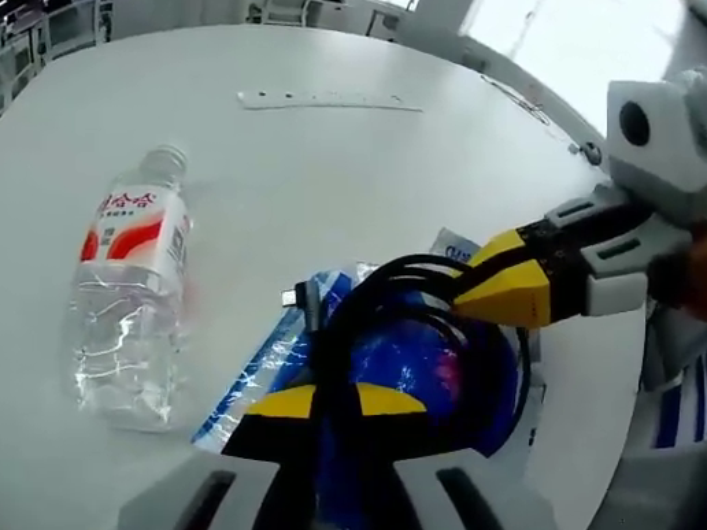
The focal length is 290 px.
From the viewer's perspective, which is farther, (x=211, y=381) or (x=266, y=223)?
(x=266, y=223)

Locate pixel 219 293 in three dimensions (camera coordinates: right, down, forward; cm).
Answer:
(-7.6, 1.7, 15.2)

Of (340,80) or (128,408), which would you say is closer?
(128,408)

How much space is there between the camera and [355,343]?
5.31 inches

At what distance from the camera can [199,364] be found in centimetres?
12.6

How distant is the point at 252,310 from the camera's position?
154 mm

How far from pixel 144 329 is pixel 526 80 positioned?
8.788 ft

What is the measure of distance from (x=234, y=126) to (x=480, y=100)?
72.8 cm

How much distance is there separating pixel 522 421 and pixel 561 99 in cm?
245.5

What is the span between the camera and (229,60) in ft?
1.170

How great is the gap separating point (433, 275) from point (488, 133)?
499 mm

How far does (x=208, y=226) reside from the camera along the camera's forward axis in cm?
17.5

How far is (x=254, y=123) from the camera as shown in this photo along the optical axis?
258 mm

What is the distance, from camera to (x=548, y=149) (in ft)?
2.196

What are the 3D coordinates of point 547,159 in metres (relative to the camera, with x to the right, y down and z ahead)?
(0.498, -0.262, 0.578)

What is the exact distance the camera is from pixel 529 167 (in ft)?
1.527

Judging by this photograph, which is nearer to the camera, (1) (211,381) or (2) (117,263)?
(2) (117,263)

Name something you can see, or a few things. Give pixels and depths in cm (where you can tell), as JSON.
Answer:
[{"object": "black cable", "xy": [363, 310]}, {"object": "white power strip", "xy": [329, 102], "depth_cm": 33.7}, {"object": "clear plastic bottle", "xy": [130, 301]}, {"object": "white table", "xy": [343, 166], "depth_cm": 25.6}]
